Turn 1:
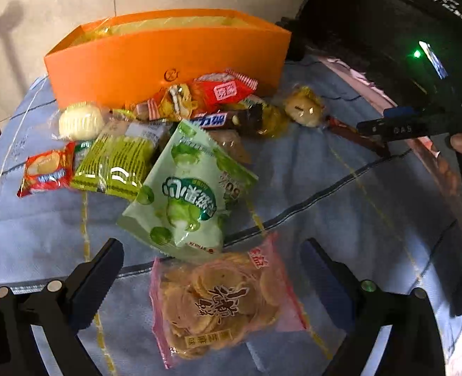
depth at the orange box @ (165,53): 21.6 centimetres
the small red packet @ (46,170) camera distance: 16.4 centimetres
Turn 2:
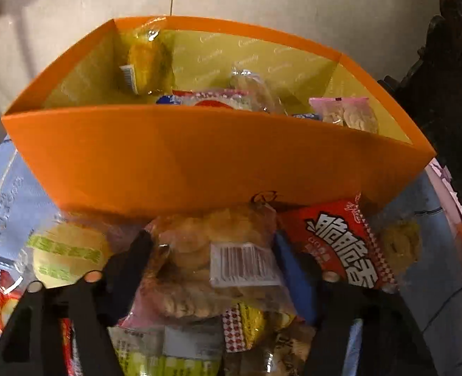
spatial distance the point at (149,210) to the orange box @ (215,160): 6.6 centimetres
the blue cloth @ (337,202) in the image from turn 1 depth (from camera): 21.8 centimetres
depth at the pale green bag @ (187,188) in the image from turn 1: 16.9 centimetres
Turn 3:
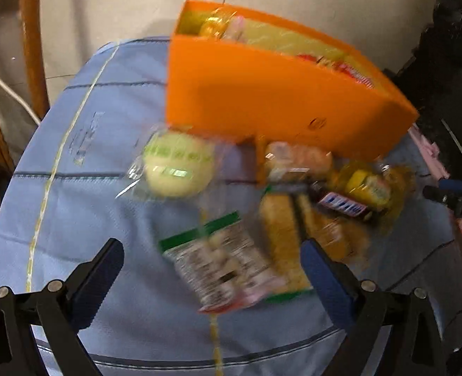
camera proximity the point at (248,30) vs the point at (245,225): The point at (245,225)
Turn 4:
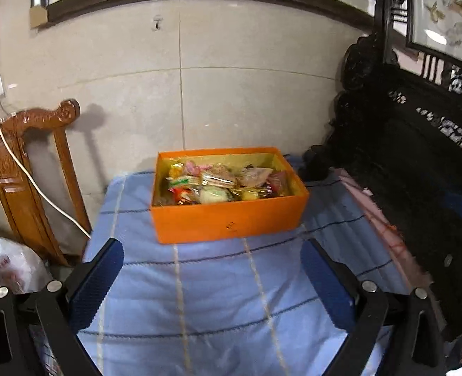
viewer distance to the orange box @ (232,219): 44.7 centimetres
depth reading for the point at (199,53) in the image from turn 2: 24.4 centimetres
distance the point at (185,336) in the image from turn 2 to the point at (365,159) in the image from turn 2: 14.9 centimetres
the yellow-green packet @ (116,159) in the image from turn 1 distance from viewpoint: 17.0 centimetres
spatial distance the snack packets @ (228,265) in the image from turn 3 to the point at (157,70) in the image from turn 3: 29.9 centimetres
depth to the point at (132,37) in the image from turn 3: 33.7 centimetres
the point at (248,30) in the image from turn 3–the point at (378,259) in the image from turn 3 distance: 38.9 centimetres
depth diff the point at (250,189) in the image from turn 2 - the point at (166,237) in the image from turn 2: 2.2 centimetres
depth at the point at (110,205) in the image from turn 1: 18.2 centimetres
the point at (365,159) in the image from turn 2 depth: 12.0 centimetres
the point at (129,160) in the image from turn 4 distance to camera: 63.2 centimetres
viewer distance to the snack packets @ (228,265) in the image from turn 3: 15.3 centimetres
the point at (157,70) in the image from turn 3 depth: 29.2 centimetres
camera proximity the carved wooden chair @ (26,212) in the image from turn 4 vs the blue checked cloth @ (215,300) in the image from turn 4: The blue checked cloth
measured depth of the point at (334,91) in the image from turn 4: 60.7 centimetres
